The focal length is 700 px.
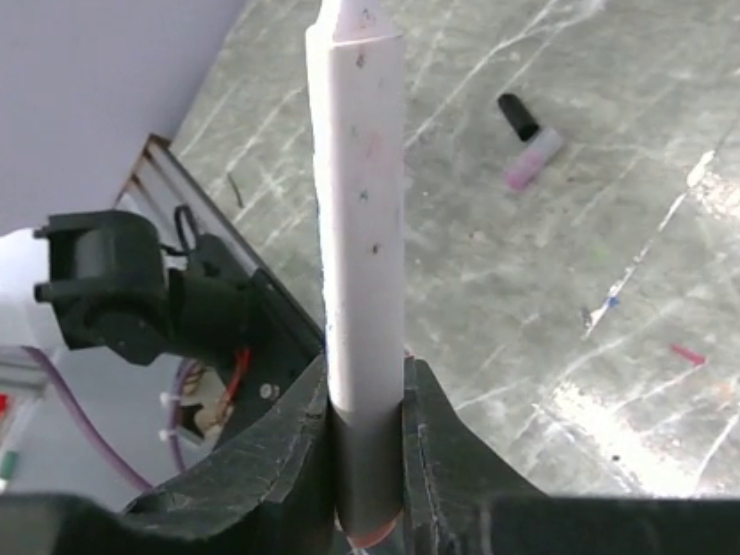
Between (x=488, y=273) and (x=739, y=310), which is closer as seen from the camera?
(x=739, y=310)

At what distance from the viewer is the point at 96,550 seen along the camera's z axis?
0.037 meters

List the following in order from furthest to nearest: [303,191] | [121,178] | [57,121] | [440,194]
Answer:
[121,178]
[57,121]
[303,191]
[440,194]

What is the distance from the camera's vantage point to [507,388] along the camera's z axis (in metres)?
0.365

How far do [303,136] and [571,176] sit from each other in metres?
0.253

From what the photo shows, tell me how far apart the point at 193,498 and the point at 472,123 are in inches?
15.04

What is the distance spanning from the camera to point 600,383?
32.9 cm

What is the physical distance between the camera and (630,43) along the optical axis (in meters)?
0.364

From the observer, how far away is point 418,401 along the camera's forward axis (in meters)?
0.114

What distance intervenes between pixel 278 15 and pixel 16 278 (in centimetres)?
34.4

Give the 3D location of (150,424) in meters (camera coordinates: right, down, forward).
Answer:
(-0.189, 0.126, 0.605)

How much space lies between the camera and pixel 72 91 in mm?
678

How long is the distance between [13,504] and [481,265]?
1.220 feet

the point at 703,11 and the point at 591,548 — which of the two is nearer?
the point at 591,548

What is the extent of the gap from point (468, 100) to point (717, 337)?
21.6 centimetres

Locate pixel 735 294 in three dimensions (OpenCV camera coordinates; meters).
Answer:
(0.158, 0.007, 0.295)

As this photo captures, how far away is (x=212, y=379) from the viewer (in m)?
0.549

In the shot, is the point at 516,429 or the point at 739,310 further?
the point at 516,429

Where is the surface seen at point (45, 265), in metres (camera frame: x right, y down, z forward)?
(-0.194, -0.007, 0.424)

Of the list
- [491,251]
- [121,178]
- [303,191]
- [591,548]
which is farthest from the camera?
[121,178]

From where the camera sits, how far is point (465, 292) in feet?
1.316

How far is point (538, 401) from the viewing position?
1.149 feet

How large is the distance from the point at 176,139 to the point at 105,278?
1.047 feet
